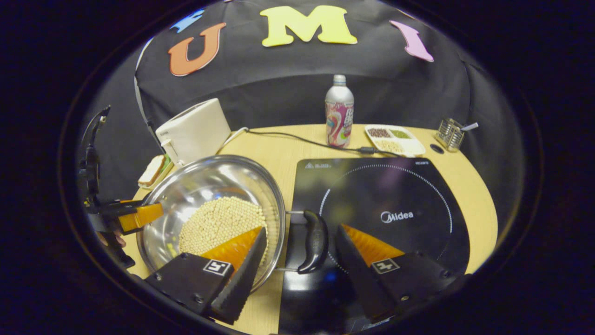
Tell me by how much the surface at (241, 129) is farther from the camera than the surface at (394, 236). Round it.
About 37 cm
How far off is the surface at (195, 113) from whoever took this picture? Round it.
About 28 cm
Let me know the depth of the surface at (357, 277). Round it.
About 7 cm
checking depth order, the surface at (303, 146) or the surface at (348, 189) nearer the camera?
The surface at (348, 189)
